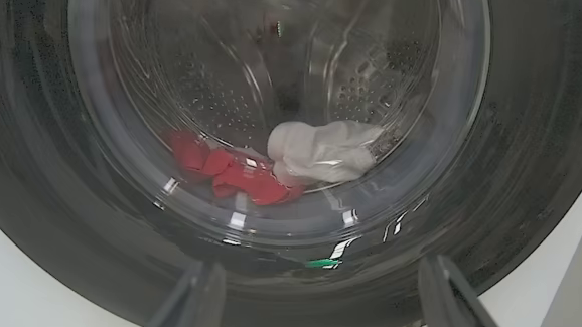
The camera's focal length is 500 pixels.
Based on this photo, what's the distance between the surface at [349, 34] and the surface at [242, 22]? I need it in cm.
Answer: They're about 8.6 cm apart.
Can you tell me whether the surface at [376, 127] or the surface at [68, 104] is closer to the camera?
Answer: The surface at [68, 104] is in front.
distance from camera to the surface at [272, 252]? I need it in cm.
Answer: Somewhere near 39.9 cm.
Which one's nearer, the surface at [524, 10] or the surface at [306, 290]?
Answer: The surface at [524, 10], it seems.
